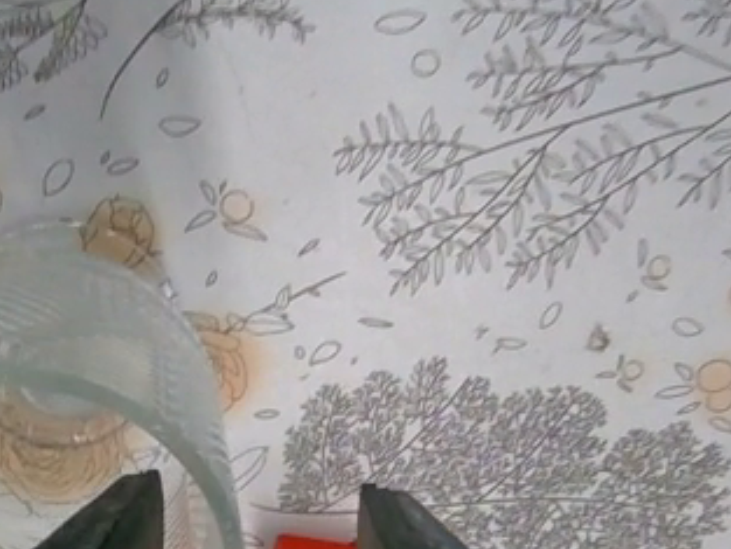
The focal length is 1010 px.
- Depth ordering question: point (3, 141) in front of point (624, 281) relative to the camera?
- Yes.
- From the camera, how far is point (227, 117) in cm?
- Approx. 23.7cm.
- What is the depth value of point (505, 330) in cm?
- Approx. 26.6cm.
